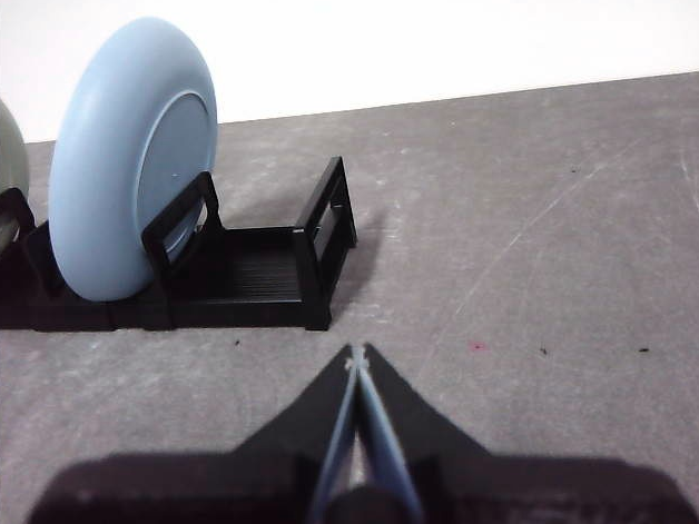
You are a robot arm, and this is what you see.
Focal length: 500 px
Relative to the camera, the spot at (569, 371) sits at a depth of 276 millimeters.
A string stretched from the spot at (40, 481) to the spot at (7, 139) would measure 317 millimeters.
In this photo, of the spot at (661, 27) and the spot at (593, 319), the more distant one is the spot at (661, 27).
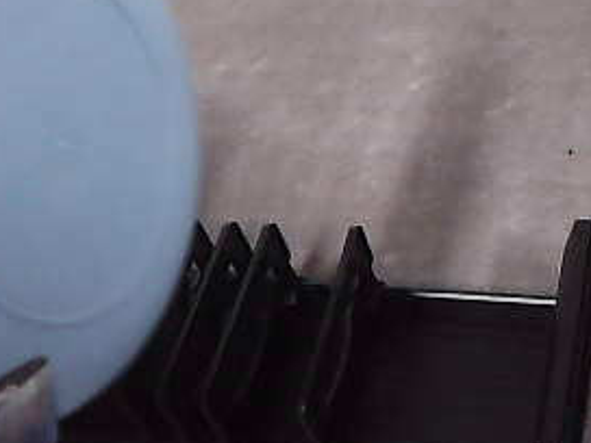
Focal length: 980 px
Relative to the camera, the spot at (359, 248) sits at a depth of 490 millimeters.
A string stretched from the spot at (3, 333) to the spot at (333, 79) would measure 414 millimeters.
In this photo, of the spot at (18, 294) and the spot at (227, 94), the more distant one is the spot at (227, 94).
